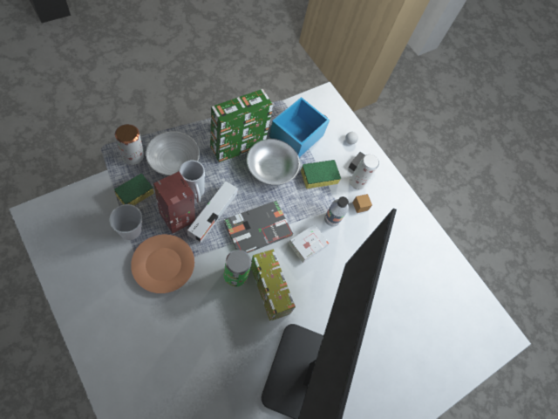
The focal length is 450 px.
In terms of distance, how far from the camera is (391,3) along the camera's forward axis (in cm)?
199.3

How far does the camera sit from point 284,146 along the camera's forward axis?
4.682 ft

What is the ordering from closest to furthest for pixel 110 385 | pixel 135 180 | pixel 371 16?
pixel 110 385
pixel 135 180
pixel 371 16

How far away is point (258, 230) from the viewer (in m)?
1.308

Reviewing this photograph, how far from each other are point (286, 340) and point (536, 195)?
6.621ft

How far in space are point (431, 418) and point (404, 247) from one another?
47.2cm

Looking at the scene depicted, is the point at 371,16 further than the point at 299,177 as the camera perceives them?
Yes

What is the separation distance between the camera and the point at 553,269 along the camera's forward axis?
2.351 metres

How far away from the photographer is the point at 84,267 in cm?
120.3

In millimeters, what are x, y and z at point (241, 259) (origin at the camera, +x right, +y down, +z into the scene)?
(-94, 128, 1150)

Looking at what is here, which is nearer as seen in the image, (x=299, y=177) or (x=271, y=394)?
(x=271, y=394)

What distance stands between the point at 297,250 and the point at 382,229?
0.432m

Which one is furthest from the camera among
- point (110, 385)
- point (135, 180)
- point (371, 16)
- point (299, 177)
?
point (371, 16)

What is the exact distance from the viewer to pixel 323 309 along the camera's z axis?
125.2 cm

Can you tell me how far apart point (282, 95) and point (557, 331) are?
186.5 centimetres

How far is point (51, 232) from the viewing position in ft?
4.039

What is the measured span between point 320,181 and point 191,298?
51.9cm

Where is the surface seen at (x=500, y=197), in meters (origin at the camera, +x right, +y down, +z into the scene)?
(1.229, -0.065, 2.500)

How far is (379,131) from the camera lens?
101.37 inches

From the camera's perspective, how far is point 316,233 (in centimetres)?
131.5

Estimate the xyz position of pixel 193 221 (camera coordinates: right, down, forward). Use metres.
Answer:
(-0.244, 0.034, 1.298)

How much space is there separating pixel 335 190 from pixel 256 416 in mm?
689

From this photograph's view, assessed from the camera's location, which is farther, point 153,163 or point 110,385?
point 153,163
